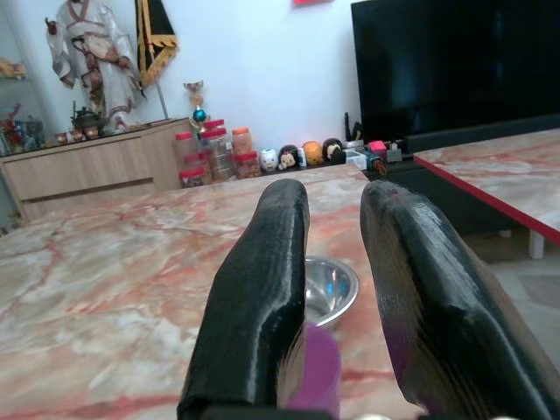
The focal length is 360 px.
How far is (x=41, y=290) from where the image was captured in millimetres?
517

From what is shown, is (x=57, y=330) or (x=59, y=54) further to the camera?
(x=59, y=54)

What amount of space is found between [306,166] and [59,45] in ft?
3.866

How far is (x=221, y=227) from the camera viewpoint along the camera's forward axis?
2.098 feet

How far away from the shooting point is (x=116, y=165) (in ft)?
4.145

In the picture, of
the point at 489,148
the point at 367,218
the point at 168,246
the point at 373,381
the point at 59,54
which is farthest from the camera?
the point at 59,54

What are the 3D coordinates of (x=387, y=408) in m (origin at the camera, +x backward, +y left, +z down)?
(-0.239, -0.074, 0.139)

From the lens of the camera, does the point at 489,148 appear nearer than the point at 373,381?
No

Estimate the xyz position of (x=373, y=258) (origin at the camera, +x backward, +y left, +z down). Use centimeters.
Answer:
(-9.0, -2.4, 1.4)

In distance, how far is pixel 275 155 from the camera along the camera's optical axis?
5.590ft

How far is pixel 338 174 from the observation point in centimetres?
85.1

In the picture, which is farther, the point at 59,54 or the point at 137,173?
the point at 59,54

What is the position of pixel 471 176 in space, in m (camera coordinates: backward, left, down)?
(-0.669, -0.368, -0.056)

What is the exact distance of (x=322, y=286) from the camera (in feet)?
1.150

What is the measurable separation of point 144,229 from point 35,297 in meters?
0.236

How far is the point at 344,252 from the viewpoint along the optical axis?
461 mm

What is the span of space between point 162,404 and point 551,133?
1.029 m

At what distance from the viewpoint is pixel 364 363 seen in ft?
0.917

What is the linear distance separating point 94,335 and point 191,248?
0.207m

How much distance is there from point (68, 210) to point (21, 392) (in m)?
0.760

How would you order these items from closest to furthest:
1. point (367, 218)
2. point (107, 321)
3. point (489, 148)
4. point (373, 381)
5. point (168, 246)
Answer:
point (367, 218)
point (373, 381)
point (107, 321)
point (168, 246)
point (489, 148)

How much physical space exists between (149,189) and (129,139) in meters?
0.189

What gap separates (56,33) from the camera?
145.7 cm
